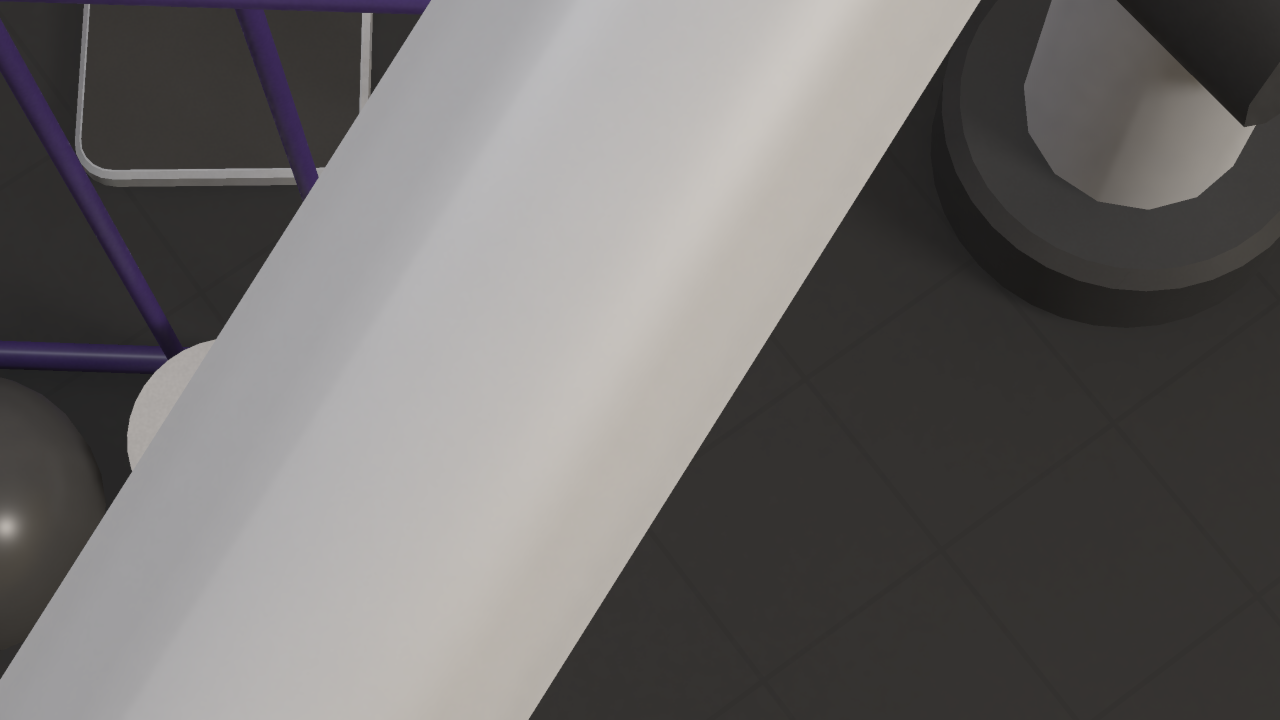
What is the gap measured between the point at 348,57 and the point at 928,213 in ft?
0.51

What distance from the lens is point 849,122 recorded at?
11.29 inches

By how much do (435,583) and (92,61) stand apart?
1.355ft

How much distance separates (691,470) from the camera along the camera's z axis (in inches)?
24.86

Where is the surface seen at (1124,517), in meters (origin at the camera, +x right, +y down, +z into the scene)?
(0.120, 0.039, 0.627)

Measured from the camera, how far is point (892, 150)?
65.8cm

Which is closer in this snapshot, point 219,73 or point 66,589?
point 66,589

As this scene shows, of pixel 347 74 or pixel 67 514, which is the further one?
pixel 347 74

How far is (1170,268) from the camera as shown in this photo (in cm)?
61.0

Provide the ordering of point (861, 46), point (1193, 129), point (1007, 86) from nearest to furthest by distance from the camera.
point (861, 46)
point (1193, 129)
point (1007, 86)

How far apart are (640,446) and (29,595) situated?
0.32 m

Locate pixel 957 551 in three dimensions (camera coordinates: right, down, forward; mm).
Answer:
(78, 47, 625)

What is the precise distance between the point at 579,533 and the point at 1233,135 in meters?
0.34

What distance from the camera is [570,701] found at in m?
0.61

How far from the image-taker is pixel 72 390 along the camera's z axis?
639 mm

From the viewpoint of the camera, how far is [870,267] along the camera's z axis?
64.8 centimetres

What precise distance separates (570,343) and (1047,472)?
371 millimetres

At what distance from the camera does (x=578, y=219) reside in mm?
275

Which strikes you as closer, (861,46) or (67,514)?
(861,46)

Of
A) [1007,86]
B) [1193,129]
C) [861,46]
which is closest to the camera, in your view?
[861,46]

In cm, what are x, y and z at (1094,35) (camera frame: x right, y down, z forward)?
(9.9, -7.1, 55.2)

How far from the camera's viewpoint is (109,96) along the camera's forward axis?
656 millimetres

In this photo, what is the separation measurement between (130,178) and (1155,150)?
257mm
